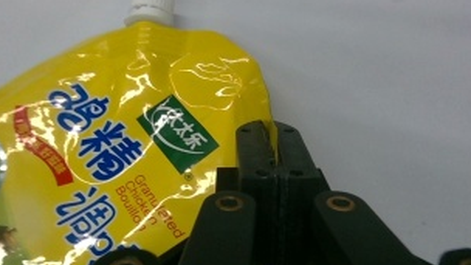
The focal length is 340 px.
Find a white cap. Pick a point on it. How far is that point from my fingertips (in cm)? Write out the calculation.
Where the fingertips would meet: pixel (261, 146), depth ~ 11.2 cm
White cap: pixel (152, 6), depth ~ 14.7 cm
Forward = object depth - fingertip depth = 14.7 - 11.2 = 3.5 cm
Right of the fingertips ~ -4.5 cm
Down from the fingertips ~ -5.9 cm
Total distance = sqrt(forward**2 + right**2 + down**2) = sqrt(3.5**2 + (-4.5)**2 + (-5.9)**2) = 8.2 cm
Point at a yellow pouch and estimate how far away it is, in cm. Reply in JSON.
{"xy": [61, 172], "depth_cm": 12.9}
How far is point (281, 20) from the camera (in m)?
0.163
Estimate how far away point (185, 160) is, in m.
0.132
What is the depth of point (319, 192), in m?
0.076
